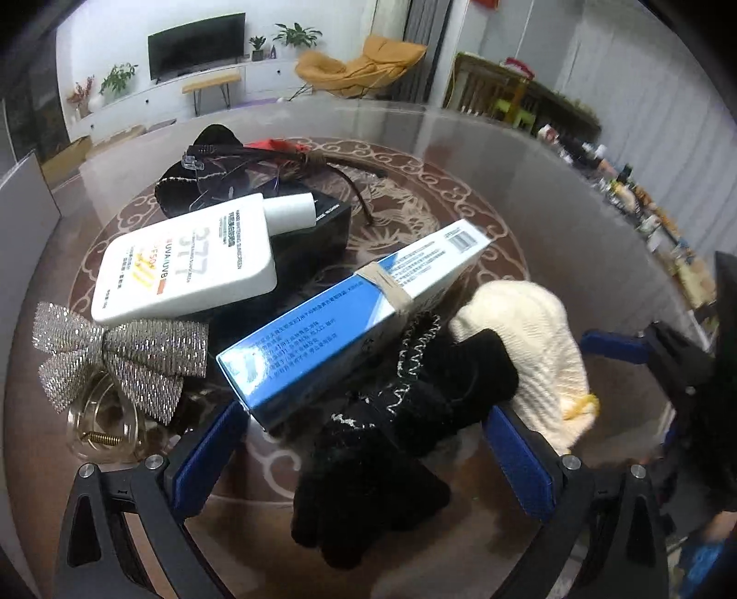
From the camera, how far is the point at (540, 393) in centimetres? 9.1 centimetres.
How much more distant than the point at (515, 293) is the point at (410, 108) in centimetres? 29.3 centimetres.
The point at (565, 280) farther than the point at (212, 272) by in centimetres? 10.2 centimetres.
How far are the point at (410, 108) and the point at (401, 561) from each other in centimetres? 58.9 centimetres.
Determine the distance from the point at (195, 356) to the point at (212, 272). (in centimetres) 3.1 centimetres.
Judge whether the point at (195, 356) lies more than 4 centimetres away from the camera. Yes.
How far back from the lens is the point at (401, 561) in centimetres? 8.6 centimetres.
